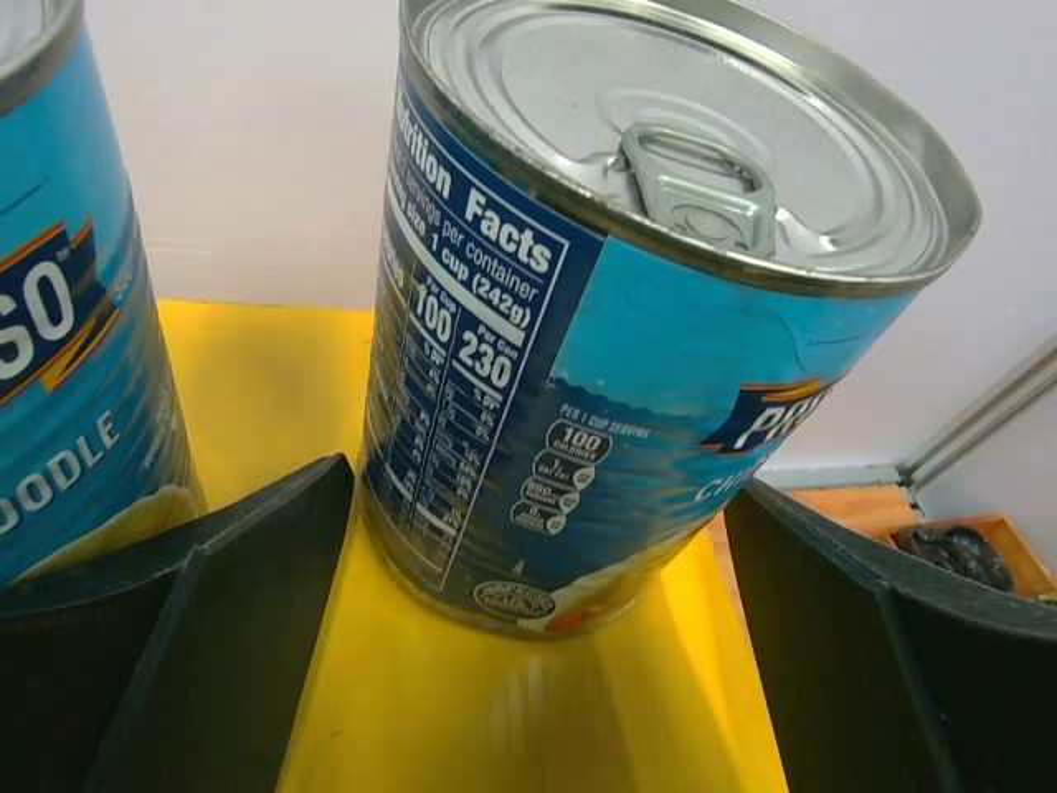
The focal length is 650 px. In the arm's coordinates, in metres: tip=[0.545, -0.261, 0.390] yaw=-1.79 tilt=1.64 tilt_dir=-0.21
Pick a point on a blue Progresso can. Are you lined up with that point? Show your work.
Blue Progresso can: at (639, 169)
Going straight down, the gripper lands at: (535, 482)
Offset right in the image ≈ -0.010 m, ignoring height (the point only appears right of the landing spot because of the viewpoint)
Offset up in the image ≈ -0.019 m, ignoring height (the point only appears above the landing spot because of the viewpoint)
Image right, in the arm's axes = (cos(yaw), sin(yaw)) = (cos(-1.79), sin(-1.79)) = (-0.217, -0.976)
Image up, in the arm's axes = (-sin(yaw), cos(yaw)) = (0.976, -0.217)
Move = offset right × image right + offset up × image up = -0.010 × (-0.217, -0.976) + (-0.019) × (0.976, -0.217) = (-0.016, 0.014) m
Target = tip + move = (0.545, -0.261) + (-0.016, 0.014) = (0.529, -0.247) m
Length of the move = √((-0.016)² + 0.014²) = 0.021 m
Lined up (within 0.02 m)? 0.021 ≥ 0.02, so no
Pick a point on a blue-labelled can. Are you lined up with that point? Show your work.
Blue-labelled can: at (96, 478)
Going straight down, the gripper lands at: (535, 482)
Offset right in the image ≈ -0.069 m
Offset up in the image ≈ -0.041 m
Image right, in the arm's axes = (cos(yaw), sin(yaw)) = (cos(-1.79), sin(-1.79)) = (-0.217, -0.976)
Image up, in the arm's axes = (-sin(yaw), cos(yaw)) = (0.976, -0.217)
Move = offset right × image right + offset up × image up = -0.069 × (-0.217, -0.976) + (-0.041) × (0.976, -0.217) = (-0.025, 0.076) m
Target = tip + move = (0.545, -0.261) + (-0.025, 0.076) = (0.520, -0.185) m
Length of the move = √((-0.025)² + 0.076²) = 0.080 m
Lined up (within 0.02 m)? 0.080 ≥ 0.02, so no
